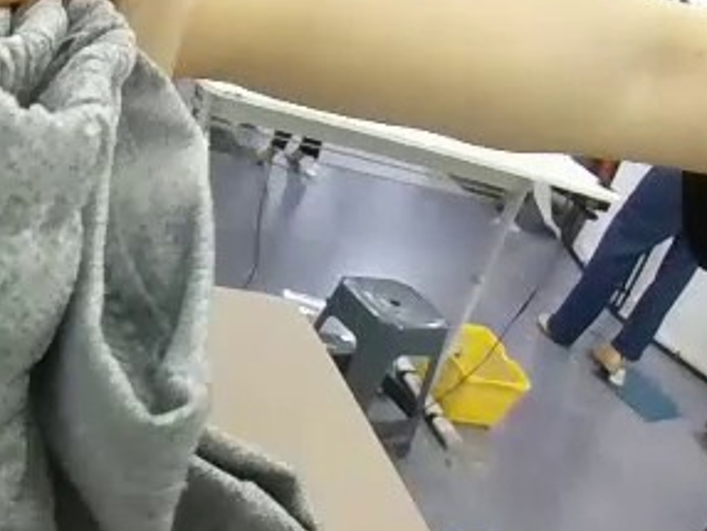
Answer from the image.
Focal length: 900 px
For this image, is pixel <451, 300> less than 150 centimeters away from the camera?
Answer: no
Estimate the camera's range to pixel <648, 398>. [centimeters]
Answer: approx. 339.6 centimeters
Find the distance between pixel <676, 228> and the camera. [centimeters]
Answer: approx. 320.4 centimeters
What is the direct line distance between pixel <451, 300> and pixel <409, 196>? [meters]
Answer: approx. 1.159 meters
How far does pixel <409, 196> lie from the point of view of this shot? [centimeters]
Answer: approx. 453.2 centimeters
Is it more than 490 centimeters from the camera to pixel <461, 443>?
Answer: no
